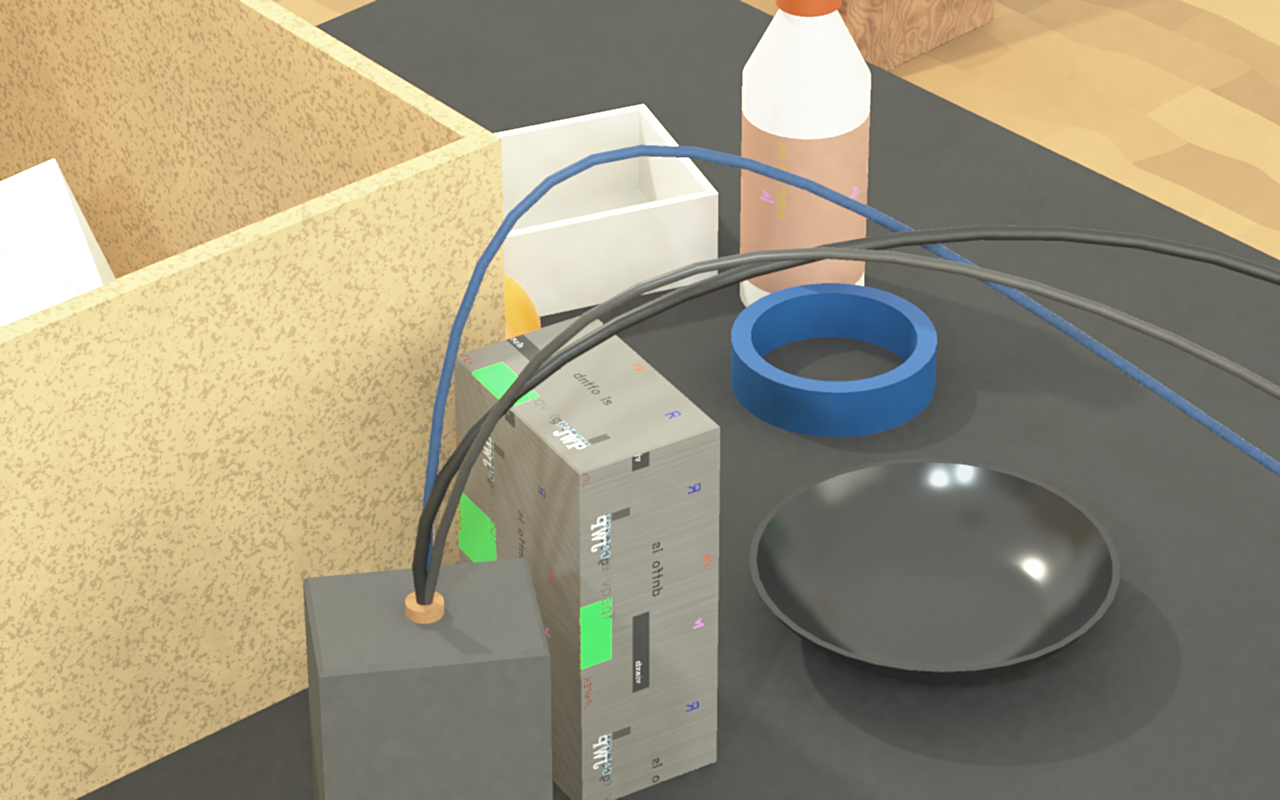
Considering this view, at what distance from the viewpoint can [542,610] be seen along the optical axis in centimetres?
168.7

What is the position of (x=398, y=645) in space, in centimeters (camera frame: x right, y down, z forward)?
(-8.6, 8.7, 153.5)

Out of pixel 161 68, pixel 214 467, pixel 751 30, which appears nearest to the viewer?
pixel 214 467

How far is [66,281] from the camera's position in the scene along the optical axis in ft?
5.830

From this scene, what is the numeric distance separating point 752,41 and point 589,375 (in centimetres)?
60.4

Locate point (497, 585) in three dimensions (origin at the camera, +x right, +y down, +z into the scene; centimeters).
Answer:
(-5.2, 6.7, 156.5)

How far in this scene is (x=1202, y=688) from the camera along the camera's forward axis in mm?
1779

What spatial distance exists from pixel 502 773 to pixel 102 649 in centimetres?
21.3

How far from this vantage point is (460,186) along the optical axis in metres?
1.714

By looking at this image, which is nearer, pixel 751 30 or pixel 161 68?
pixel 161 68

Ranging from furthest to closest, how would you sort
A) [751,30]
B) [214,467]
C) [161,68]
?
[751,30], [161,68], [214,467]

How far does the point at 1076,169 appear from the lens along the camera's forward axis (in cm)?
213.8

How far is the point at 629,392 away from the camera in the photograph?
65.67 inches

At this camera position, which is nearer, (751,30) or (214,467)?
(214,467)

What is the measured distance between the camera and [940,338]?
200.6 centimetres

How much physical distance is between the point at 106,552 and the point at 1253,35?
2050 millimetres

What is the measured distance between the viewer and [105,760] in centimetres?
171.9

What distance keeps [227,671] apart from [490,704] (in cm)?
23.3

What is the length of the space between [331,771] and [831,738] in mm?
278

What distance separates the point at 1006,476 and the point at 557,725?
0.260 metres

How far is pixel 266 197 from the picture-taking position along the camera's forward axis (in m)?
1.859

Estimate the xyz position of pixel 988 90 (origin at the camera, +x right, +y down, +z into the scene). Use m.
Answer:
(0.281, -0.250, 3.481)
